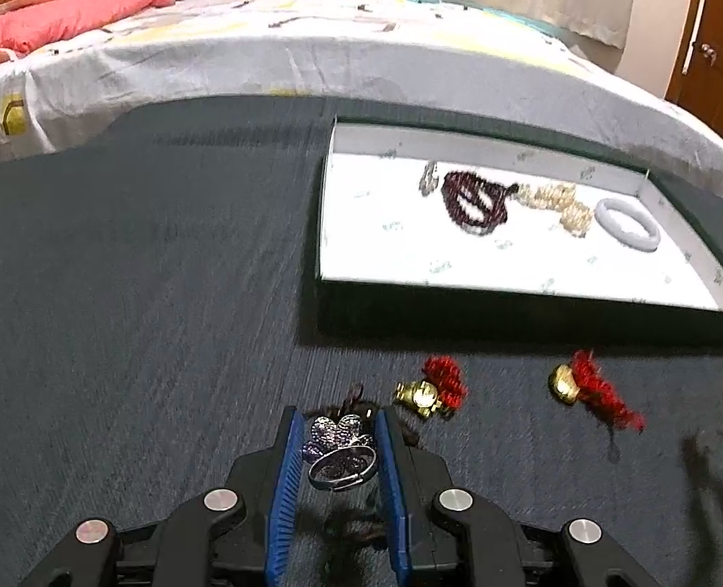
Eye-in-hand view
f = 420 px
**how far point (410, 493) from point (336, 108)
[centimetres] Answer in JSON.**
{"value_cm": 48.5}

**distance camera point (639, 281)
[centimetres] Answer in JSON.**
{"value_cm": 26.7}

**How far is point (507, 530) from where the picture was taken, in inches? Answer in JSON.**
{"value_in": 2.6}

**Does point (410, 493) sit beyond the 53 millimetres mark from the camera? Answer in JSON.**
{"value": true}

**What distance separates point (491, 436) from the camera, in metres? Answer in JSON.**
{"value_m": 0.172}

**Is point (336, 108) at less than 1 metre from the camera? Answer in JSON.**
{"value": true}

